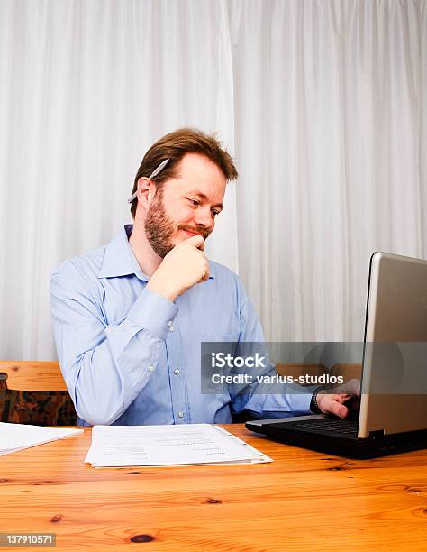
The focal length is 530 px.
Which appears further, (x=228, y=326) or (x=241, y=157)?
(x=241, y=157)

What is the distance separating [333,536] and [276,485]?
0.16 m

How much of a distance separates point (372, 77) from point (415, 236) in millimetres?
683

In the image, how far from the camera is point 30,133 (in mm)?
1876

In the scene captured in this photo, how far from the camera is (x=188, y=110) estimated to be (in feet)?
6.57

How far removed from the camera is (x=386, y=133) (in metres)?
2.23

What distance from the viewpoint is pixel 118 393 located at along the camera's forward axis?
1044 mm

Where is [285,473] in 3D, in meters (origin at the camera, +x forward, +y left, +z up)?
(0.67, -0.09, -0.25)

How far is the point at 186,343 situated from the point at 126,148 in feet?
2.92

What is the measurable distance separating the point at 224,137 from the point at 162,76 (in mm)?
326

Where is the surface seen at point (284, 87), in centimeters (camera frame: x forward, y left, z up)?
(211, -28, 74)

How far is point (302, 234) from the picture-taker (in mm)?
2082

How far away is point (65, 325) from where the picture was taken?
3.92 ft

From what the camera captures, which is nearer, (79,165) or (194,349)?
(194,349)

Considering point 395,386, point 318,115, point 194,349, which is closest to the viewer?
point 395,386

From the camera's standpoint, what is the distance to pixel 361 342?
211 cm

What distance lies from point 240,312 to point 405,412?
2.76 ft

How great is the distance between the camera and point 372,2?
2215 millimetres

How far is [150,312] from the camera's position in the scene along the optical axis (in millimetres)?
1054

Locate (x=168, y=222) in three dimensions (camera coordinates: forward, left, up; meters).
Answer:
(1.44, 0.12, 0.14)

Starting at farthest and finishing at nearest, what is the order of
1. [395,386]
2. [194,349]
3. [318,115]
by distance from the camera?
1. [318,115]
2. [194,349]
3. [395,386]

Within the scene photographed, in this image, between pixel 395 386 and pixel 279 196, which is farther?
pixel 279 196

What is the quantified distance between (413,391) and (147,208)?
963 millimetres
